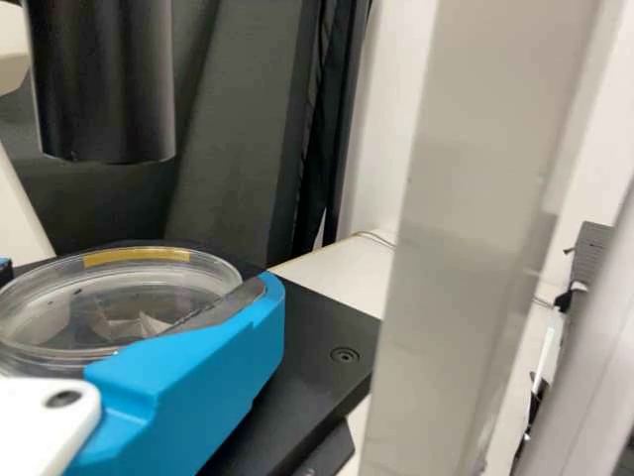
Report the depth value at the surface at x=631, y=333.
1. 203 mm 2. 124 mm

2

